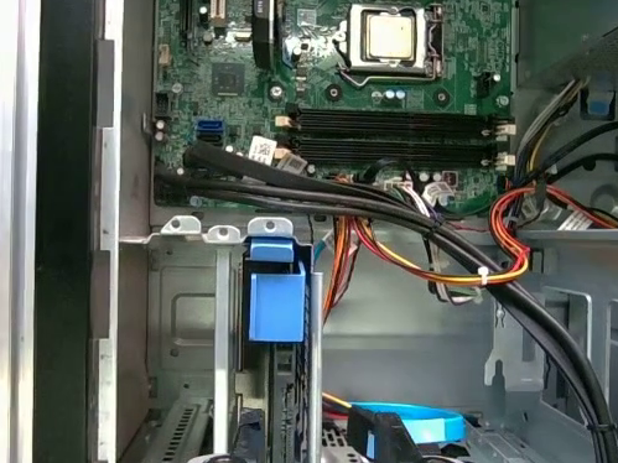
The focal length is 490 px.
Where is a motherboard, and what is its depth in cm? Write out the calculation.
Pixel: (326, 56)
Edge pixels: (156, 72), (510, 72)
Span in the image = 510 − 156 = 354 px
Physical span ≈ 24.3 cm
Distance = focal length × physical span / span in the image = 490 × 24.3 / 354 = 33.6 cm
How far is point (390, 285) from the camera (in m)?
0.351
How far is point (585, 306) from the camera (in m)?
0.271
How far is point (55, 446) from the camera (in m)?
0.168
